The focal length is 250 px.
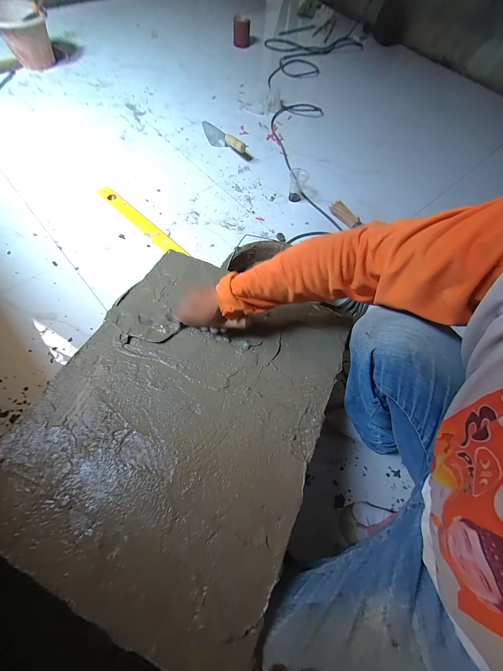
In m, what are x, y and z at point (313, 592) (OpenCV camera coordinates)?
(0.087, 0.363, 0.348)

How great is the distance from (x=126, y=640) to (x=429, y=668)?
364 mm

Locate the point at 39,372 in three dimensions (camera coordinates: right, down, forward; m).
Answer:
(-0.571, 0.100, 0.665)

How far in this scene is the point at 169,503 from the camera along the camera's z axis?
0.38 metres

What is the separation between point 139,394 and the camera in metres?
0.46

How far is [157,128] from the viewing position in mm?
1163

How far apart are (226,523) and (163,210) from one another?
0.99 meters

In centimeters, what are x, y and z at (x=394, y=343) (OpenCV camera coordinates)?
(17.9, 1.0, 30.9)

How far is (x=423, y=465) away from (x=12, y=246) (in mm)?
1268

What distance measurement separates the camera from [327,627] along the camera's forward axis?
0.32 m

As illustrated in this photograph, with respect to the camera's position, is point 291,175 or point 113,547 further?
point 291,175

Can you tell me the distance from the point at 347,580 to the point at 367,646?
0.192 feet

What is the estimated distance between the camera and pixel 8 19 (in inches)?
47.99

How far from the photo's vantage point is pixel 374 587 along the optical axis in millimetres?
334

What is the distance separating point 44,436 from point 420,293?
59.3cm

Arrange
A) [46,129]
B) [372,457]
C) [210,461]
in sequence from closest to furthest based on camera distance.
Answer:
[210,461], [372,457], [46,129]

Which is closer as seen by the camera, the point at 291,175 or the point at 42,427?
the point at 42,427

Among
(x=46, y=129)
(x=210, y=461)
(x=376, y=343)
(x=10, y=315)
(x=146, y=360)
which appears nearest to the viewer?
(x=376, y=343)

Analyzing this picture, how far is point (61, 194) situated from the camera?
0.95 m

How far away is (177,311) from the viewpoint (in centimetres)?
45.9

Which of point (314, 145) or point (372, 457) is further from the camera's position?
point (314, 145)

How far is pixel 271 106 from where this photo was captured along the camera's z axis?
1.30 metres

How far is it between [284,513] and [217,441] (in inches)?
5.85
